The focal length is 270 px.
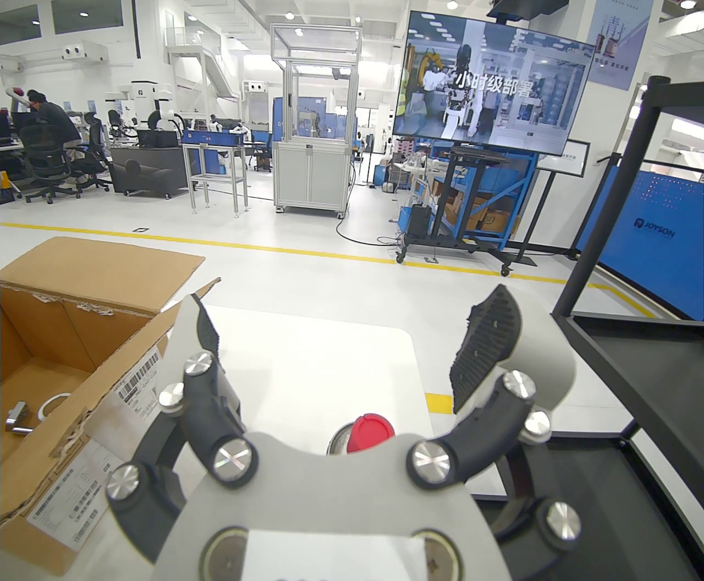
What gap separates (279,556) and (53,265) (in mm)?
534

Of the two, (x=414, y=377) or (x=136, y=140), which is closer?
(x=414, y=377)

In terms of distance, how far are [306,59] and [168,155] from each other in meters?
2.256

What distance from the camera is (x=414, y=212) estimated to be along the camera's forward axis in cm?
246.6

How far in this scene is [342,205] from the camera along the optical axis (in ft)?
10.758

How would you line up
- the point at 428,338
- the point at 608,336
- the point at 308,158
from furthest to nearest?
the point at 308,158 > the point at 428,338 > the point at 608,336

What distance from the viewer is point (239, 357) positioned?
1.571 feet

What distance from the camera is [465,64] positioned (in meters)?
1.912

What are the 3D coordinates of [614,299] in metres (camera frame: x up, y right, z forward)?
(-0.169, 2.328, 2.072)

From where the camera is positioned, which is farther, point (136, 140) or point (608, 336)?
point (136, 140)

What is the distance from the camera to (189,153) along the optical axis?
3.162 m

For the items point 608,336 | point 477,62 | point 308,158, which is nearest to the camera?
point 608,336

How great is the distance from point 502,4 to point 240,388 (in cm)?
354.3

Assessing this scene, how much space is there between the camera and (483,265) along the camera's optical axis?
8.178 ft

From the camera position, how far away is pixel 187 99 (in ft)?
14.488

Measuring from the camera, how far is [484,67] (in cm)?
189.9

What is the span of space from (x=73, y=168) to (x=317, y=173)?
331.5cm

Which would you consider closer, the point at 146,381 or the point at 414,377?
the point at 146,381

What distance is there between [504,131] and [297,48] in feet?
9.242

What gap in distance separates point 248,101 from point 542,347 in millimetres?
5892

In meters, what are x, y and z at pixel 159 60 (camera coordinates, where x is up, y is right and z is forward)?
(3.777, -3.150, 4.189)

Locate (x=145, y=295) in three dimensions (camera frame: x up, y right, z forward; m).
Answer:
(-0.021, -0.255, 0.332)

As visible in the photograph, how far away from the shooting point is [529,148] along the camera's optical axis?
6.808ft
